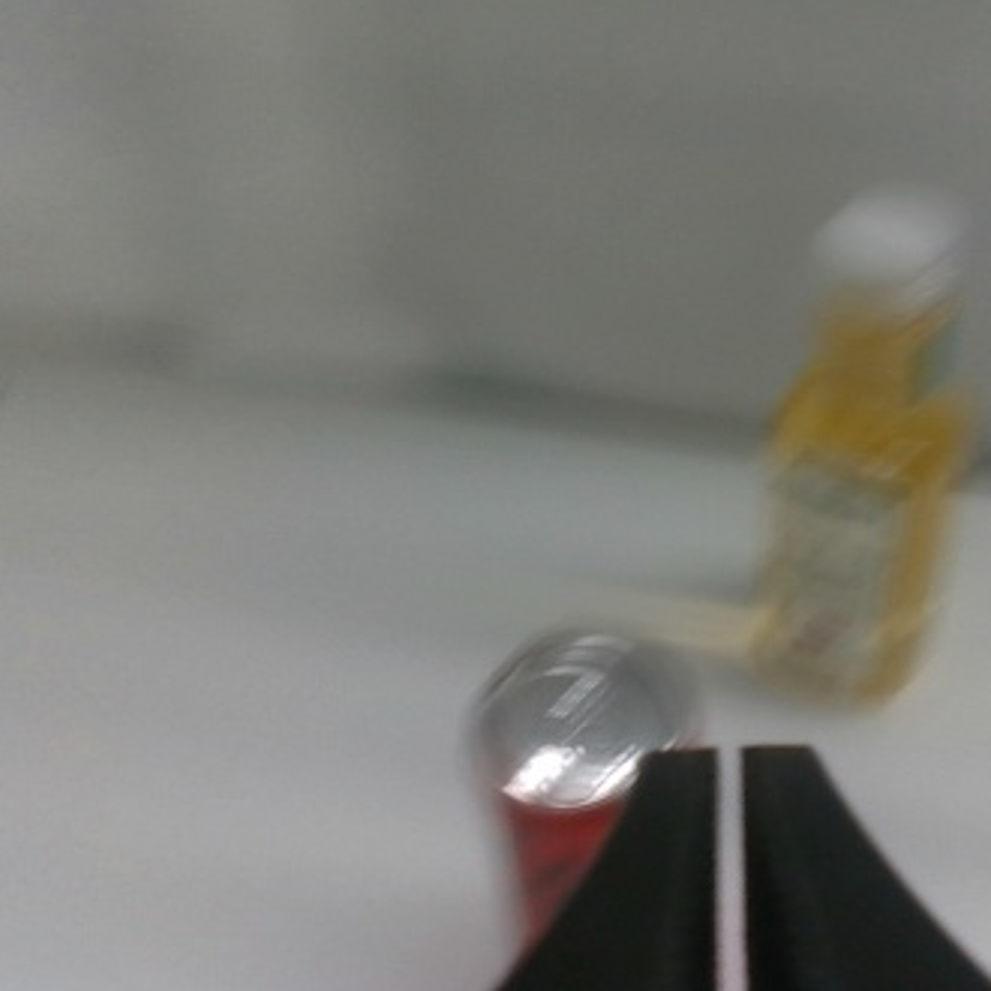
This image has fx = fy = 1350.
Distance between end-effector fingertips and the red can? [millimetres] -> About 240 mm
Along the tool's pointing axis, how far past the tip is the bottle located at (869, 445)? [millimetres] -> About 318 mm
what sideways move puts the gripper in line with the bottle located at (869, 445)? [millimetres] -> Right: 49 mm
